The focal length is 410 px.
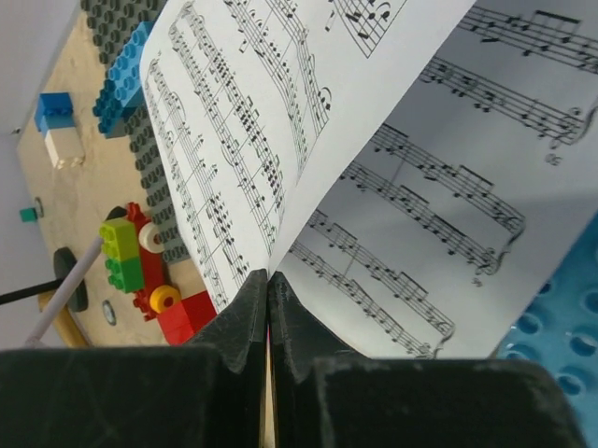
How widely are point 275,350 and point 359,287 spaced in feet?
0.39

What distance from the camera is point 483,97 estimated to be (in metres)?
0.14

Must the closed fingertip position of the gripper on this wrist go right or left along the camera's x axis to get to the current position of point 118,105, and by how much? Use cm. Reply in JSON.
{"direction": "left", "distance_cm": 13.2}

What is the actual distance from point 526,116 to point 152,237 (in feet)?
0.99

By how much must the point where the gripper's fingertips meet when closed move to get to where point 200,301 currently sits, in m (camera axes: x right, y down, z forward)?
(-0.068, 0.034, 0.174)

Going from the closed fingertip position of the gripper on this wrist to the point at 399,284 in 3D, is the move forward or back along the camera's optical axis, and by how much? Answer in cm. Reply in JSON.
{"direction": "forward", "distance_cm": 3.0}

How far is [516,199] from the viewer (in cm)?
13.7

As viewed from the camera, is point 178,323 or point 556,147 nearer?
point 556,147

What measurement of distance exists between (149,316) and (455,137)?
0.33 meters

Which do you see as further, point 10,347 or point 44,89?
point 10,347

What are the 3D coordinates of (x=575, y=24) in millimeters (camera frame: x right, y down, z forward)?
(77, -56, 119)

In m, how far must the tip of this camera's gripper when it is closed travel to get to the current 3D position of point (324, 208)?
0.07

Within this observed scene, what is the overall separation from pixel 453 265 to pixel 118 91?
27.1cm

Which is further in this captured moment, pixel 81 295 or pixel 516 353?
pixel 81 295

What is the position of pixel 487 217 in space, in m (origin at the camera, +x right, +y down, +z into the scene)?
(0.065, -0.002, 0.146)

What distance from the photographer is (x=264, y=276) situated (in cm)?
13.2

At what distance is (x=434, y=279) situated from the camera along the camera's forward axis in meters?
0.17

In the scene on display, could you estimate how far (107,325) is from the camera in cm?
59.4

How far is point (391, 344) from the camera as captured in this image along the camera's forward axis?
0.19 m

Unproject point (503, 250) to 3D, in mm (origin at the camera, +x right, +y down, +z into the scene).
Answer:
(70, 9, 143)

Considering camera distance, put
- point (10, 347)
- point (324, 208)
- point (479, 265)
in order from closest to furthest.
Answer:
point (479, 265) → point (324, 208) → point (10, 347)

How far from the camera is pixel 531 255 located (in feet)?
0.45

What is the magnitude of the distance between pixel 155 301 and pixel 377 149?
275 millimetres

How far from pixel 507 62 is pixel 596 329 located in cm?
8.9

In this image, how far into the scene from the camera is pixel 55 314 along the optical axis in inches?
14.93

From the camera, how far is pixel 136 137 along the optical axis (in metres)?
0.32

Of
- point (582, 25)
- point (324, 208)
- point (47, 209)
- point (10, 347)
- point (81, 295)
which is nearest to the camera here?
point (582, 25)
